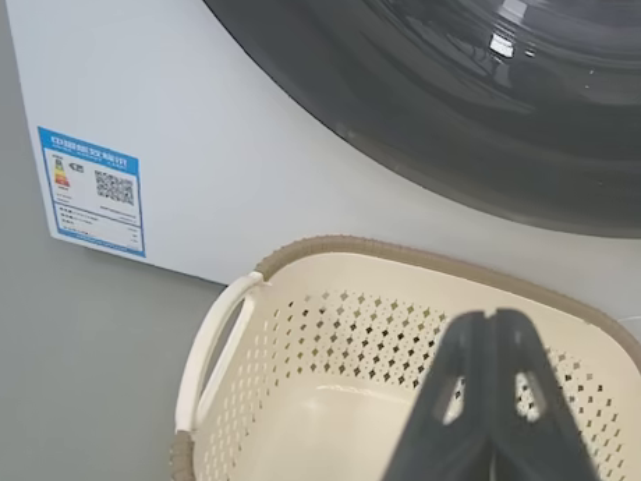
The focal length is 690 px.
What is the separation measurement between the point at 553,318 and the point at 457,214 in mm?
102

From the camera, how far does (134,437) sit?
0.491 meters

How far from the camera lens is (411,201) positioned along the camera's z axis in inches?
17.25

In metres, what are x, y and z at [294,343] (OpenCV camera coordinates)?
(-0.015, 0.072, 0.503)

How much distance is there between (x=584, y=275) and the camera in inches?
17.44

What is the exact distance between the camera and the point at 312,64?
34.4 cm

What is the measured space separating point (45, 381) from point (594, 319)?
14.38 inches

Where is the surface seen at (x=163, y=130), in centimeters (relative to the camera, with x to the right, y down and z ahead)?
(-9.2, -6.8, 45.5)

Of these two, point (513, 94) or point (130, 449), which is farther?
point (130, 449)

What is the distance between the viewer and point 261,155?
44.7cm

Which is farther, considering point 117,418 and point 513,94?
point 117,418

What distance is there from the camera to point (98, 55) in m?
0.427

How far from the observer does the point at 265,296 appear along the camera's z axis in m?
0.447

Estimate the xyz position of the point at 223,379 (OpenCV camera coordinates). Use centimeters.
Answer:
(-5.1, 7.8, 41.6)

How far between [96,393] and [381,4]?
0.327 m

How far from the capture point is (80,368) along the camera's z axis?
1.696 feet

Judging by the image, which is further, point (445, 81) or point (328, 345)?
point (328, 345)

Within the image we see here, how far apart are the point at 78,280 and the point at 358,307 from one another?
21.1cm

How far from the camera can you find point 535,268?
45.1cm

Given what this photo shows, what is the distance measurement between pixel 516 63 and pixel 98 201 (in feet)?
1.031

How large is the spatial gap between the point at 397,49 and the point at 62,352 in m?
0.325
